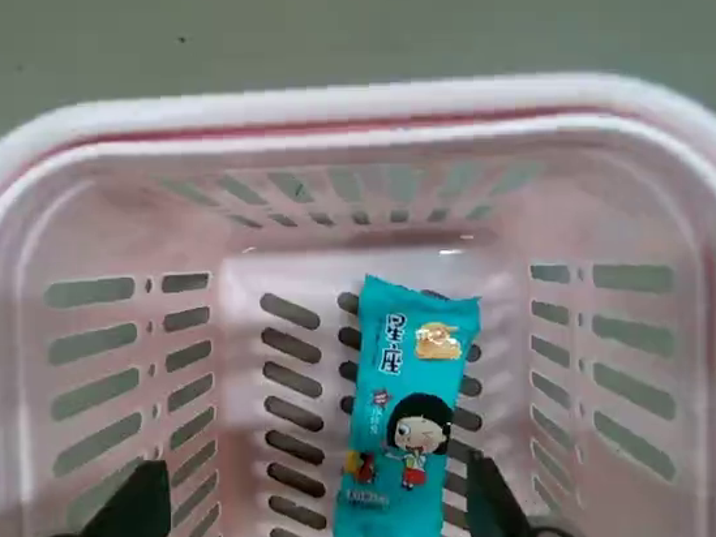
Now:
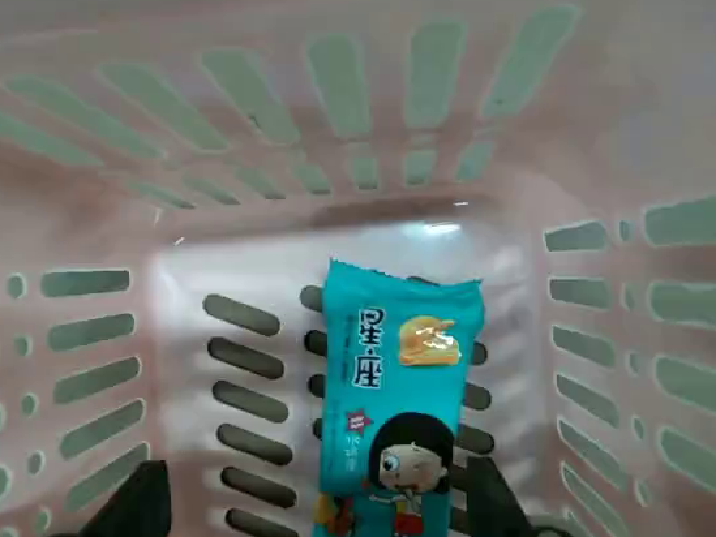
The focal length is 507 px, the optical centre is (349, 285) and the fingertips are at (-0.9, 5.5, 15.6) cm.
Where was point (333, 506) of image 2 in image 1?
[359, 460]
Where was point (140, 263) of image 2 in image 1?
[216, 268]
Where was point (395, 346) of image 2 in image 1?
[413, 343]
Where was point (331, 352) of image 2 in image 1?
[364, 345]
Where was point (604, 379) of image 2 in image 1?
[562, 376]
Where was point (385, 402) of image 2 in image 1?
[402, 384]
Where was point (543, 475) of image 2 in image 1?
[519, 449]
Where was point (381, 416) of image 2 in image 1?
[399, 395]
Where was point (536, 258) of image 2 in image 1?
[523, 283]
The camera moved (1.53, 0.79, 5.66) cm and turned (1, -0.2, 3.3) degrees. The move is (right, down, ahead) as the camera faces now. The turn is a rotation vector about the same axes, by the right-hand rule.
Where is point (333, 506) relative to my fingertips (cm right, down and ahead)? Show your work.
In image 1: (359, 460)
Lens distortion: small
With the camera's turn undone = (359, 460) rotated by (-1, 0.2, -3.3) degrees = (371, 469)
Disparity in x = 371 - 333 = 38 px
Pixels from centre = 371 - 349 = 22 px
Depth = (focal length * move right - pixels from centre * move ahead) / disparity = (507 * 1.53 - 22 * 5.66) / 38 = (775.71 - 124.52) / 38 = 651.19 / 38 = 17.1 cm
Right of the camera = (x - centre x) * depth / focal length = (333 - 349) * 17.1 / 507 = -0.5 cm
Down from the camera = (y - centre y) * depth / focal length = (506 - 285) * 17.1 / 507 = 7.5 cm
Offset = (right, down, depth) - fingertips = (-0.5, 7.5, 17.1) - (-0.9, 5.5, 15.6) = (0.4, 2.0, 1.5) cm
Between the fingers? no
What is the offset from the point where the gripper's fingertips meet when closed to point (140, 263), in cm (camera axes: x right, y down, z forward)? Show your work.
In image 1: (216, 268)
Lens distortion: small
With the camera's turn undone = (216, 268) rotated by (-1, 0.2, -3.3) degrees = (217, 284)
Disparity in x = 217 - 140 = 77 px
Pixels from centre = 217 - 349 = -132 px
Depth = (focal length * move right - pixels from centre * move ahead) / disparity = (507 * 1.53 - (-132) * 5.66) / 77 = (775.71 - (-747.12)) / 77 = 1522.83 / 77 = 19.8 cm
Right of the camera = (x - centre x) * depth / focal length = (140 - 349) * 19.8 / 507 = -8.2 cm
Down from the camera = (y - centre y) * depth / focal length = (263 - 285) * 19.8 / 507 = -0.9 cm
Offset = (right, down, depth) - fingertips = (-8.2, -0.9, 19.8) - (-0.9, 5.5, 15.6) = (-7.3, -6.4, 4.2) cm
Between the fingers? no
